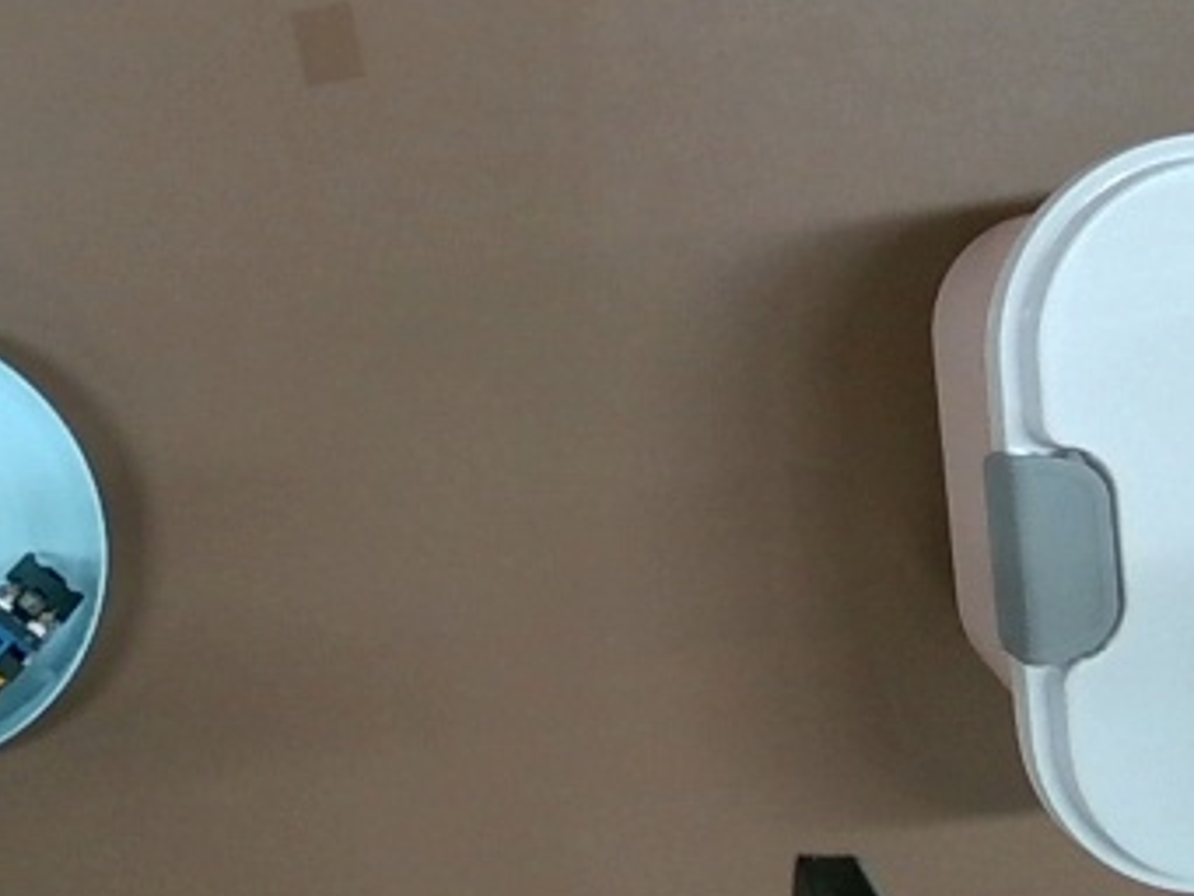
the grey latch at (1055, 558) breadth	3.6 cm
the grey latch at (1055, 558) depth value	40.1 cm
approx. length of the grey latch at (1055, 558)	6.2 cm
